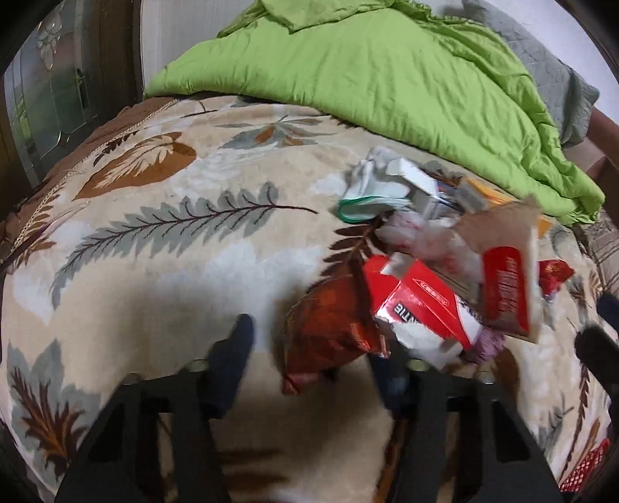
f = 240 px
**Question:** Does the leaf-patterned blanket at (174, 251) appear deeper in the image than the orange-brown foil snack bag at (329, 337)? Write 1 for yes and 0 for no.
**Answer:** 1

**Question:** Guess how far the spot at (239, 118) is from the lens.
**Answer:** around 30.4 centimetres

**Question:** What's the z-distance of the spot at (131, 273) from the camera?
**Answer:** around 13.8 centimetres

**Question:** Estimate the real-world distance between the orange-brown foil snack bag at (329, 337) and the leaf-patterned blanket at (174, 251).
**Answer:** around 13.0 centimetres

**Question:** Tell me if the spot at (186, 238) is nearer to the camera than 30 centimetres. Write 1 for yes and 0 for no.
**Answer:** 1

**Question:** Estimate the camera's range to the spot at (268, 377).
**Answer:** around 11.4 centimetres

**Question:** How far into the scene is the spot at (467, 240), counting from the camera?
**Answer:** around 13.8 centimetres

**Question:** Can you tell how far the spot at (271, 390) is from the camera?
**Answer:** around 11.0 centimetres

